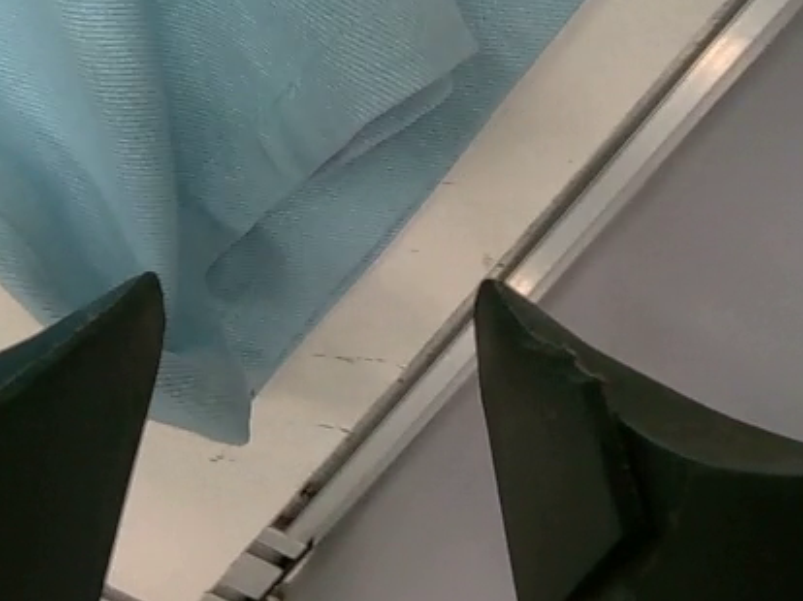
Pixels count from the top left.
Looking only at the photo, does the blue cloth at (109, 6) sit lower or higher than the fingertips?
In the photo, the blue cloth at (109, 6) appears higher than the fingertips.
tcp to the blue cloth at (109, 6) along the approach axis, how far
6 cm or so.
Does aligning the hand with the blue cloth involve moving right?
no
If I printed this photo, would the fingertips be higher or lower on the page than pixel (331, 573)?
The fingertips are higher in the photo.
